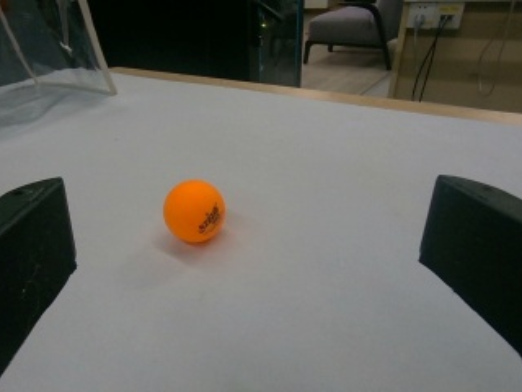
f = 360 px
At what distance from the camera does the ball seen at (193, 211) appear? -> Looks like 21.4 centimetres.
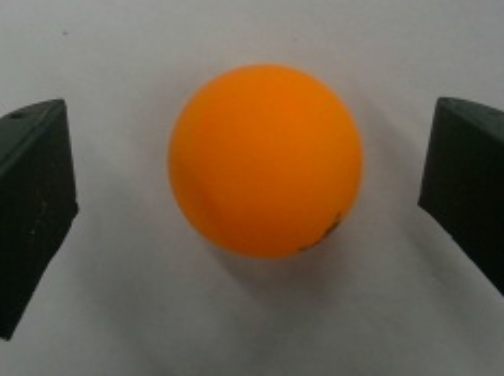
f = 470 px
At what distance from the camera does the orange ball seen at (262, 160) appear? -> Looks like 8.6 centimetres.
